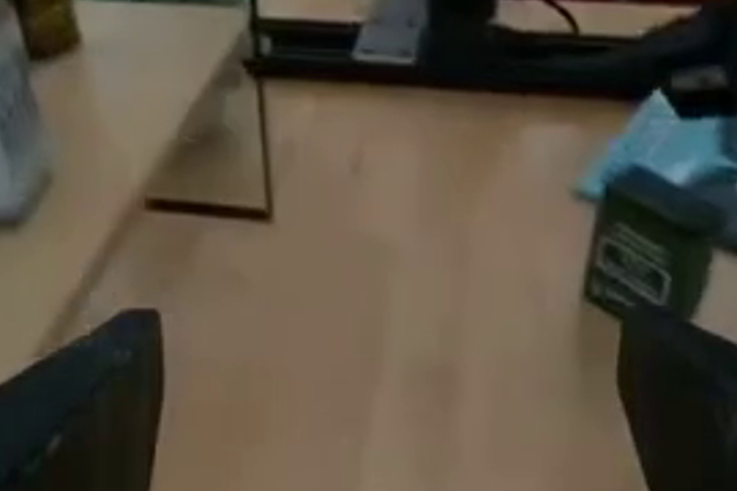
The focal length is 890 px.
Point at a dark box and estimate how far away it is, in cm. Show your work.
Pixel: (653, 238)
Edge pixels: (594, 232), (710, 261)
Size in the image = √((710 - 594)² + (261 - 232)²) = 120 px
True size ≈ 5.9 cm
Distance = focal length · true size / size in the image = 890 · 5.9 / 120 = 43.8 cm
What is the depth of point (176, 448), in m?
0.429
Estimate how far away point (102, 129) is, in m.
0.396
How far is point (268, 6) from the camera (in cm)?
84.4
